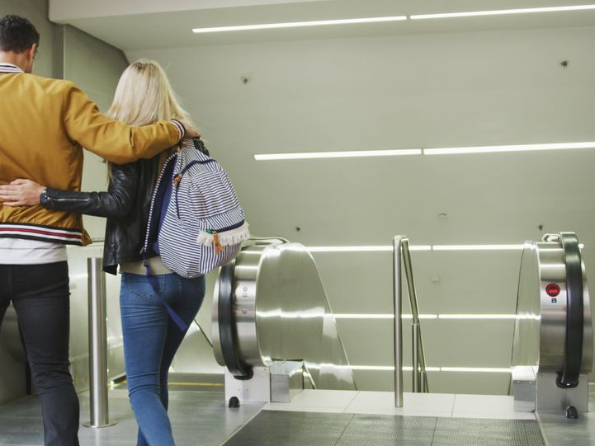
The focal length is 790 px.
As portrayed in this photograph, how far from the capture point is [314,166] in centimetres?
818

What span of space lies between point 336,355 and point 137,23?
132 inches

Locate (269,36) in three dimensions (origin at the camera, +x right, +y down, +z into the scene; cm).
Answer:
(-24, -159, 675)

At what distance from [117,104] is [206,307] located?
5400 mm

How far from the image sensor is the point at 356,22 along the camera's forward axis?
6.42 meters

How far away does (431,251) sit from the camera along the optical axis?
906 cm

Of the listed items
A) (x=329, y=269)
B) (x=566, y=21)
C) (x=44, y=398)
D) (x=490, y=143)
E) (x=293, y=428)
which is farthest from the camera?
(x=329, y=269)

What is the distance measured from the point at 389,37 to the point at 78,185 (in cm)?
479

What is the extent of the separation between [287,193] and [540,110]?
2694 millimetres

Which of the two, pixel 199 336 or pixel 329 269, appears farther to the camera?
pixel 329 269

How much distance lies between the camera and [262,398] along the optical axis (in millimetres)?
4887

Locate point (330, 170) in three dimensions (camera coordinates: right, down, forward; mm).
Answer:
(338, -544, 8199)

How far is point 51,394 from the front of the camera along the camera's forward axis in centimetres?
246

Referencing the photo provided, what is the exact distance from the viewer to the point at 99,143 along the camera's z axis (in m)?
2.45

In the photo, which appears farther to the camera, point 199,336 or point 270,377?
point 199,336

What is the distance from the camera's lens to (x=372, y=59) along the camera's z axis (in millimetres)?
7082

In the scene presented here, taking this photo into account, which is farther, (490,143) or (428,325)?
(428,325)

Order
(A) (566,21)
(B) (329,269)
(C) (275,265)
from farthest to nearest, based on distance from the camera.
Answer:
1. (B) (329,269)
2. (A) (566,21)
3. (C) (275,265)

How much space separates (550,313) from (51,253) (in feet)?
9.91

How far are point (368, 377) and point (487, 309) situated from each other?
79.6 inches

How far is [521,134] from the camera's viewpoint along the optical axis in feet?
25.2

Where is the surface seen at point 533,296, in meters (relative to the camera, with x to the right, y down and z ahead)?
(1.48, 0.46, 5.06)

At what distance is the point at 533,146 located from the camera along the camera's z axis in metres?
7.79
